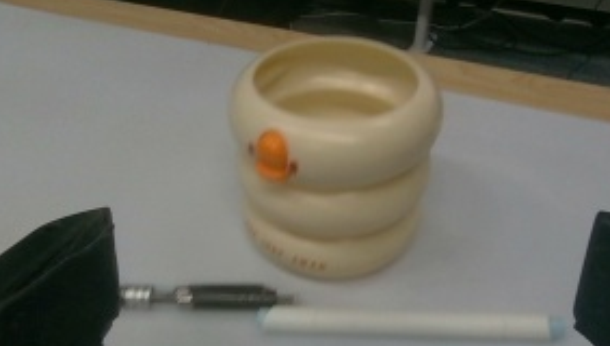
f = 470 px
The spot at pixel (16, 85) — depth? Give it in cm. Reply in plain English.
Answer:
It's about 41.8 cm away.
So which is further, the small orange knob seen at (271, 154) or the spot at pixel (9, 286)? Reply in plain English.
Answer:
The small orange knob seen at (271, 154), it's more distant.
Looking at this photo, is the spot at pixel (319, 29) or the spot at pixel (544, 323) farther from where the picture was taken? Reply in plain English.
Answer:
I'd go with the spot at pixel (319, 29).
